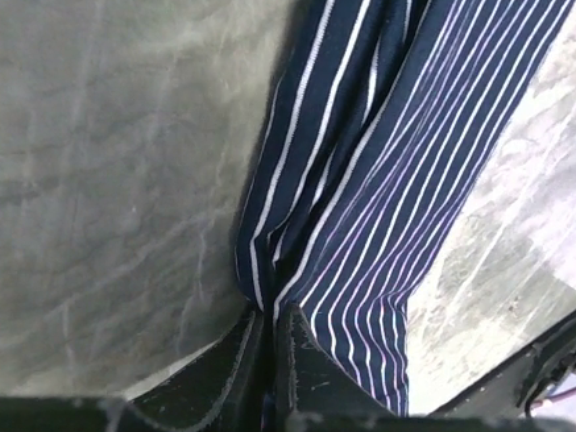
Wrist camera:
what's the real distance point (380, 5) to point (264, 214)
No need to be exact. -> 2 inches
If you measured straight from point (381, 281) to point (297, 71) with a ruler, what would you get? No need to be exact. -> 3 inches
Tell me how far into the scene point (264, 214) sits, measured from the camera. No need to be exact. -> 5 inches
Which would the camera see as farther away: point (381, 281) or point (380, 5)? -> point (381, 281)
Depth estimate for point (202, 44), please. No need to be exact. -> 4 inches
